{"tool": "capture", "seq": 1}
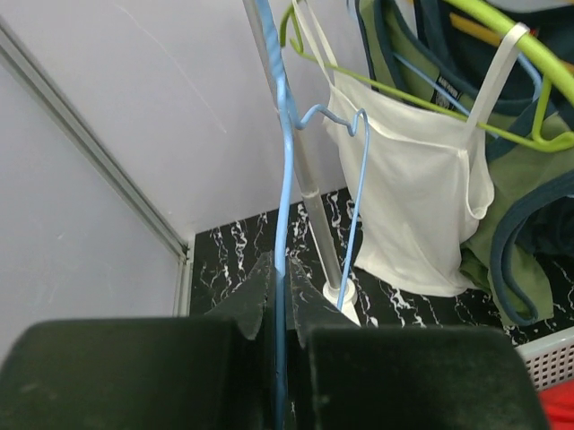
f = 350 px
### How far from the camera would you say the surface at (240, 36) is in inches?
Approx. 21.6 in

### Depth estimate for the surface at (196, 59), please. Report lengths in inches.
Approx. 22.3 in

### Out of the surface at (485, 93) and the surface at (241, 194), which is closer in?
The surface at (485, 93)

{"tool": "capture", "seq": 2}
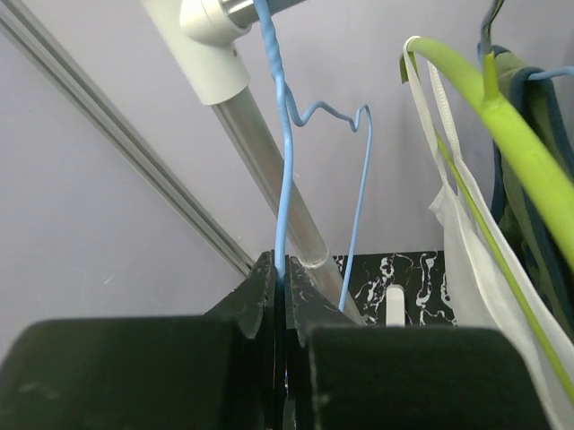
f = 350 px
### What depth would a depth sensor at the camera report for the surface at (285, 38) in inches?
Approx. 14.9 in

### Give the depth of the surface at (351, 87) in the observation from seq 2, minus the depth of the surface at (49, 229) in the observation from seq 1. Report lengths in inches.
-3.7 in

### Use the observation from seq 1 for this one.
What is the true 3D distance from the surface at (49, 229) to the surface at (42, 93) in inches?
Approx. 8.8 in

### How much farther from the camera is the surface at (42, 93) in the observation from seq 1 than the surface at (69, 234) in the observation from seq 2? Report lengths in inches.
2.9 in

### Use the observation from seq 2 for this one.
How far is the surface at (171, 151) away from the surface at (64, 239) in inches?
Approx. 8.0 in

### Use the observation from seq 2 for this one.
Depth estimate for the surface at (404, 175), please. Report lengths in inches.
Approx. 19.8 in

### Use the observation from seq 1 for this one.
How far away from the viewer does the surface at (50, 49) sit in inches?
Approx. 20.8 in

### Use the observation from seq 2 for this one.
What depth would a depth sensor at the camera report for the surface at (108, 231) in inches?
Approx. 20.7 in

